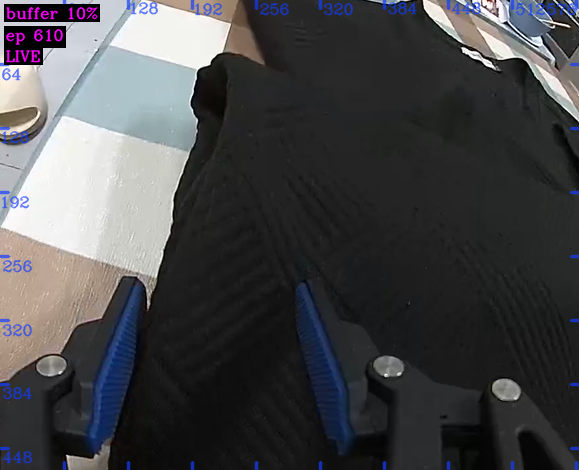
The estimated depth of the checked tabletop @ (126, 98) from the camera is 186 millimeters.
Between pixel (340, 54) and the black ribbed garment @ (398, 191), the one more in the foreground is the black ribbed garment @ (398, 191).
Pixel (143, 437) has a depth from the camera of 100 millimeters.
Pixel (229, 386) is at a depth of 116 millimeters.
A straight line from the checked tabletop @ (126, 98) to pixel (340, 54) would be 145 millimeters long.
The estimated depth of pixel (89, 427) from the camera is 61 millimeters.
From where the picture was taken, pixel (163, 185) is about 170 millimeters away.
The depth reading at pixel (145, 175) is 168 millimeters.
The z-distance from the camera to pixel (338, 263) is 152 millimeters.
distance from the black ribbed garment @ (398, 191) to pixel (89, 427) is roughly 158 millimeters
